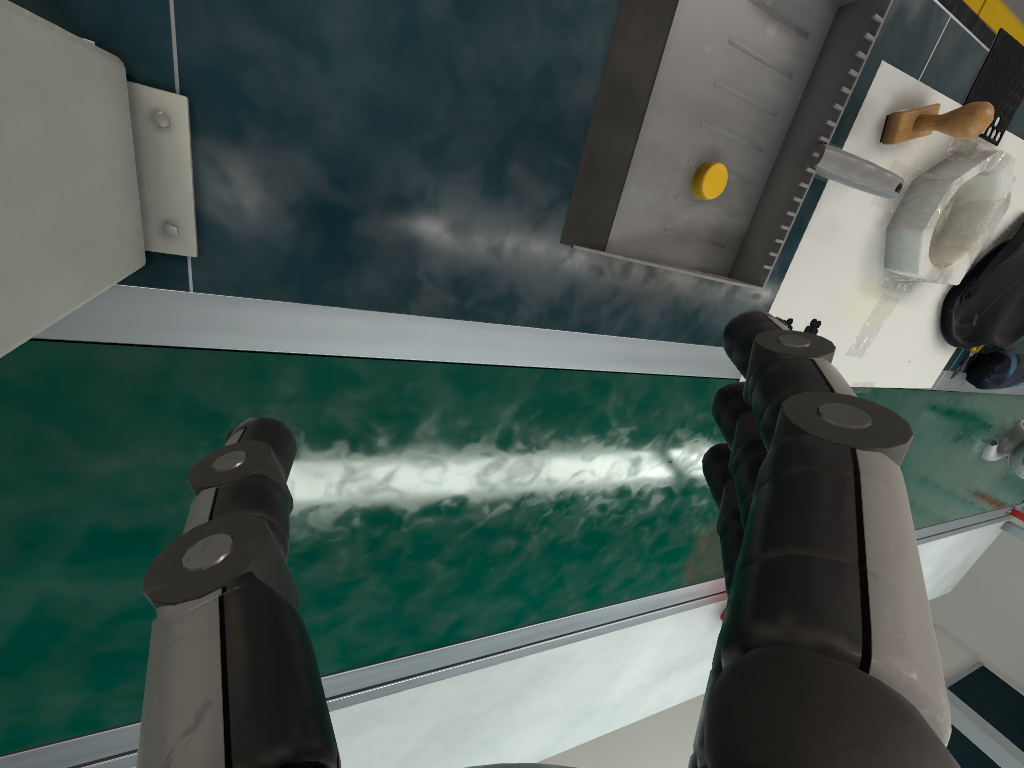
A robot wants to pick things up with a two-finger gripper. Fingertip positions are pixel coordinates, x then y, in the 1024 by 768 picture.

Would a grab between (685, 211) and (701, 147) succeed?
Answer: No

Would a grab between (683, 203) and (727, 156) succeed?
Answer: Yes

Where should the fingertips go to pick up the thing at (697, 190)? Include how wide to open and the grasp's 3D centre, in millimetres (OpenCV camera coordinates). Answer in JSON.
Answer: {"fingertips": [[698, 211], [713, 148]], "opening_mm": 53, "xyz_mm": [180, -188, 393]}

